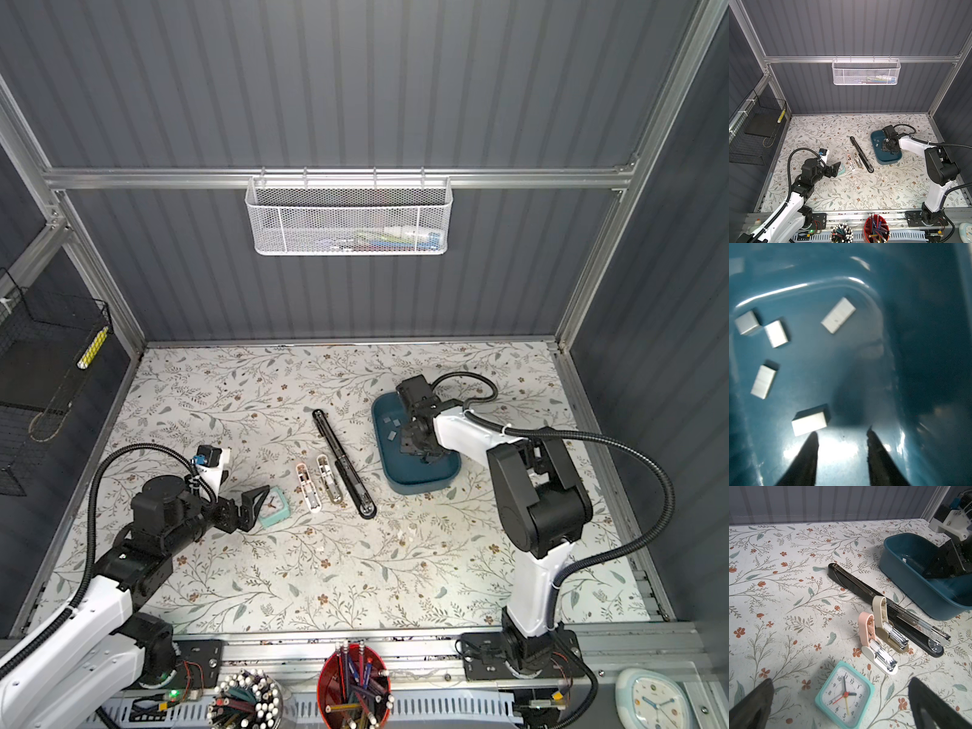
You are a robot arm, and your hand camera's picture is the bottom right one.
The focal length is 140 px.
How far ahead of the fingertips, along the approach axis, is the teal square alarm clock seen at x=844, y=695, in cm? 4.9cm.
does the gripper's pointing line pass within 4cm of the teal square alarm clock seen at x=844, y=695 No.
